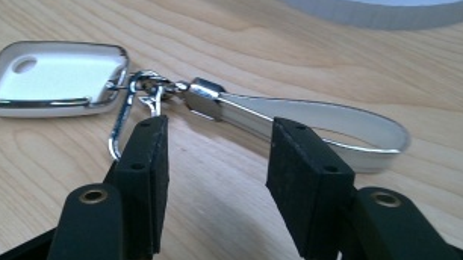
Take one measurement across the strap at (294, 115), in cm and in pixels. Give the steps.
True size ≈ 8.3 cm
Edge pixels: (195, 80), (397, 153)
Size in the image = sqrt((397 - 195)^2 + (153 - 80)^2) = 215 px
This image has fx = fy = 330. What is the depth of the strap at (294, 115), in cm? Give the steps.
Depth = focal length * true size / size in the image = 330 * 8.3 / 215 = 12.7 cm
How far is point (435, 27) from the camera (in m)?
0.175
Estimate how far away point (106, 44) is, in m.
0.169
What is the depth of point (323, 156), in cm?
7.8
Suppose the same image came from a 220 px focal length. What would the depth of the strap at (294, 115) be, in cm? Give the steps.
Depth = focal length * true size / size in the image = 220 * 8.3 / 215 = 8.5 cm
